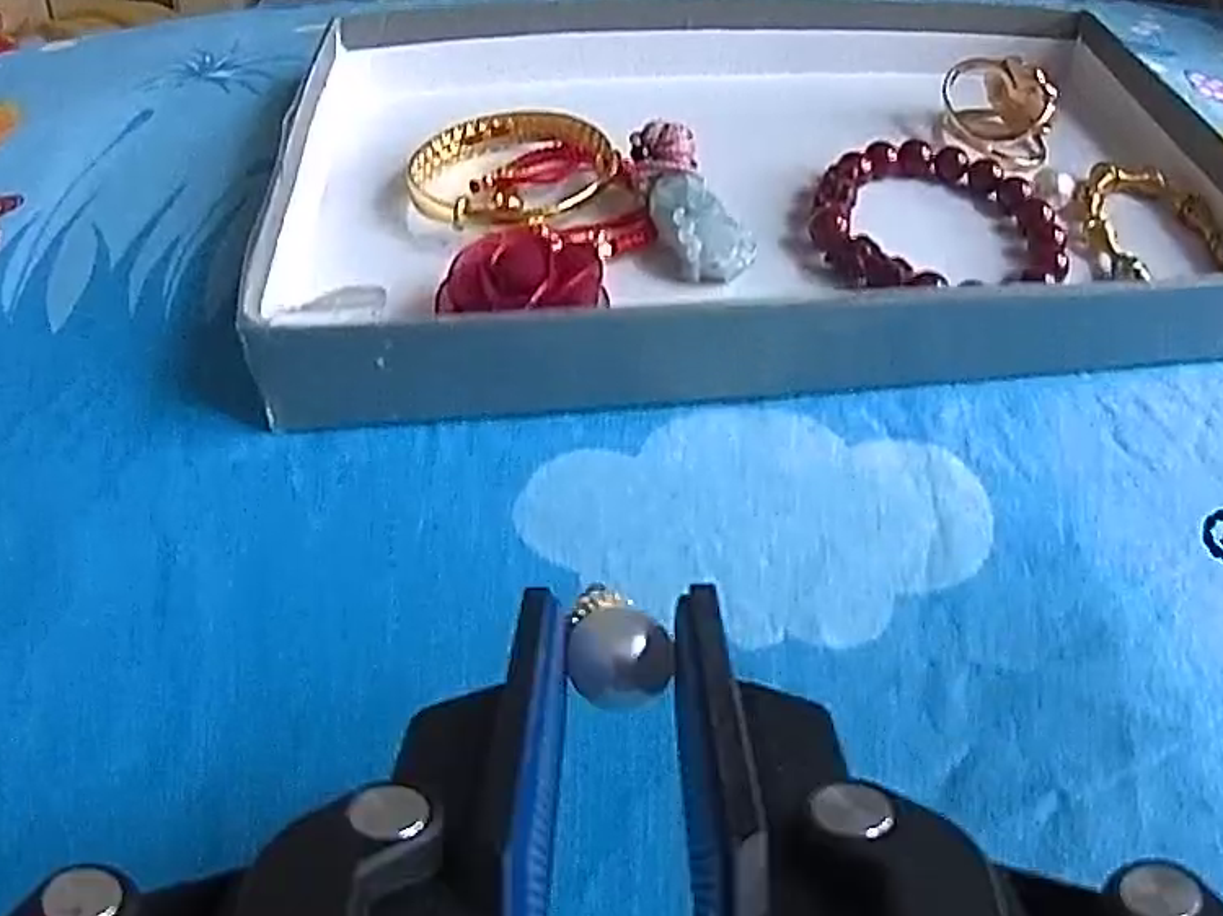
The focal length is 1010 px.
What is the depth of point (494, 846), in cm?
7.5
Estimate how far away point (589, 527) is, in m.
0.211
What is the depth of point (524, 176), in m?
0.291
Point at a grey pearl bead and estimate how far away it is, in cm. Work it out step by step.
Location: (620, 652)
Edge pixels: (619, 607), (619, 708)
Apparent size = 708 - 607 = 101 px
Actual size: about 1.3 cm
Distance from the camera = focal length * actual size / apparent size = 1010 * 1.3 / 101 = 13.0 cm
